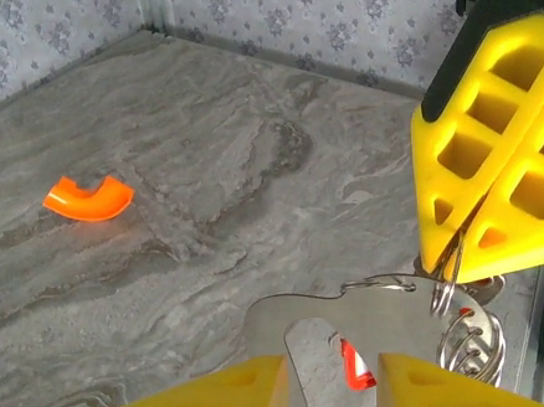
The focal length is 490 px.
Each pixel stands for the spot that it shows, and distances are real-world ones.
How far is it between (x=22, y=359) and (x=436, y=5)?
65.1cm

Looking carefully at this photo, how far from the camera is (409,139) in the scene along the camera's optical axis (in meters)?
0.620

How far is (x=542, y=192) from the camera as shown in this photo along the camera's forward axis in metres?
0.107

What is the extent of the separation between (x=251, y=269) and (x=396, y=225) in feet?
0.530

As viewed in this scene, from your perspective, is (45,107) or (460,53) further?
(45,107)

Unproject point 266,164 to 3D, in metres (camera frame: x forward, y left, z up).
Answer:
(0.593, 0.005, 0.047)

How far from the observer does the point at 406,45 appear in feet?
2.401

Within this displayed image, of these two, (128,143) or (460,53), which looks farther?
(128,143)

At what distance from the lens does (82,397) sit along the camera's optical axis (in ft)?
1.292

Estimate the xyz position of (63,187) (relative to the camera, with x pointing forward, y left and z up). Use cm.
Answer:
(51.7, 20.9, 1.6)

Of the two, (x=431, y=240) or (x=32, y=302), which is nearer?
(x=431, y=240)

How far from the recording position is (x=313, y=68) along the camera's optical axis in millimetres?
846

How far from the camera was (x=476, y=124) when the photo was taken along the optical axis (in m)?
0.112

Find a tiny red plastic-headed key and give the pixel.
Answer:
(352, 364)

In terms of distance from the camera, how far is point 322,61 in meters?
0.829

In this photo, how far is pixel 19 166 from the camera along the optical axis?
60.9cm

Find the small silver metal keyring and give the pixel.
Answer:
(447, 295)

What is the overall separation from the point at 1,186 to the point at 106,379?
29.6 centimetres

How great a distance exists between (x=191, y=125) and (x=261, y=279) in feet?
0.910
